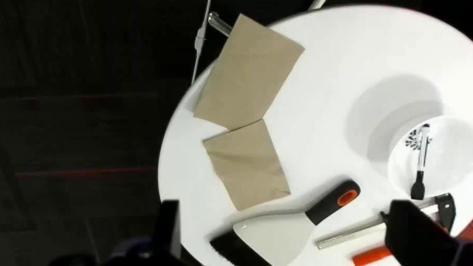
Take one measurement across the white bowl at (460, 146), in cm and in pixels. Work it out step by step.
Physical span ≈ 11.7 cm
Edge pixels: (408, 130), (460, 183)
Span in pixels = √((460 − 408)² + (183 − 130)²) = 74 px
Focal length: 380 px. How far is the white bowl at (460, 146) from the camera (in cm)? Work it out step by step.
Depth = focal length × physical span / span in pixels = 380 × 11.7 / 74 = 60.1 cm
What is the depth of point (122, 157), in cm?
152.9
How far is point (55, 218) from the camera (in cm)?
171.6
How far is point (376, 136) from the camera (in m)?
0.631
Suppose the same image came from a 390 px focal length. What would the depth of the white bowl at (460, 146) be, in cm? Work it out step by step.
Depth = focal length × physical span / span in pixels = 390 × 11.7 / 74 = 61.7 cm
